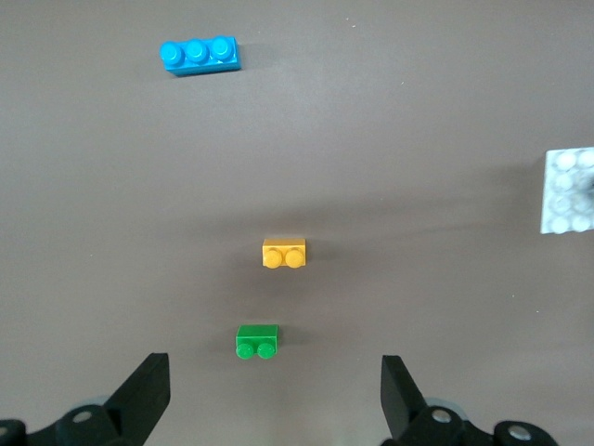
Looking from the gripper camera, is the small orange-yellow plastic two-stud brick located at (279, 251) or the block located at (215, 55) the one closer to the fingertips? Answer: small orange-yellow plastic two-stud brick
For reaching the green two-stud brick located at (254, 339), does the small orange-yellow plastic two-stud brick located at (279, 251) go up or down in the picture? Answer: down
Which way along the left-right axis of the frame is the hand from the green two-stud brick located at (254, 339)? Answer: right
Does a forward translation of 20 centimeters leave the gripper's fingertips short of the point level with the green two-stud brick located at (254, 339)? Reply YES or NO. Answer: YES
